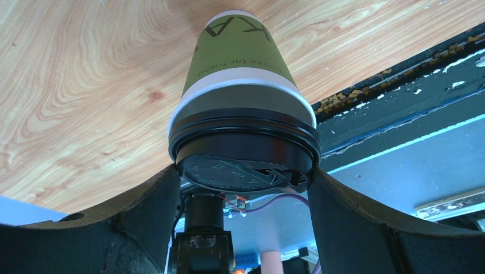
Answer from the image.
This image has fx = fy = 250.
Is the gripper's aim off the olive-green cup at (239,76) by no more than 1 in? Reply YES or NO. NO.
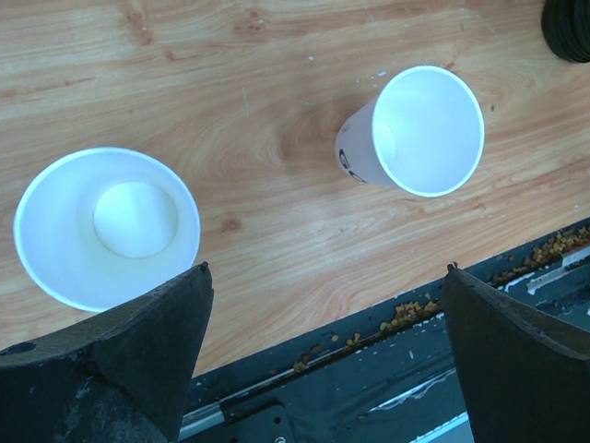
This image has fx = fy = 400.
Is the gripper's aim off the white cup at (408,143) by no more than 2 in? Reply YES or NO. NO.
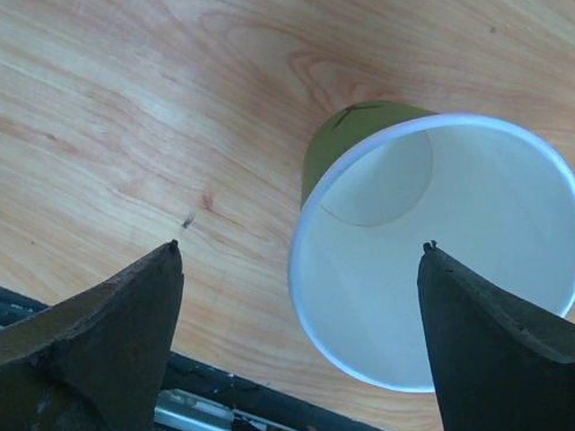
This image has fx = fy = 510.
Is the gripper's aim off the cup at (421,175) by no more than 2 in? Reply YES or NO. NO.
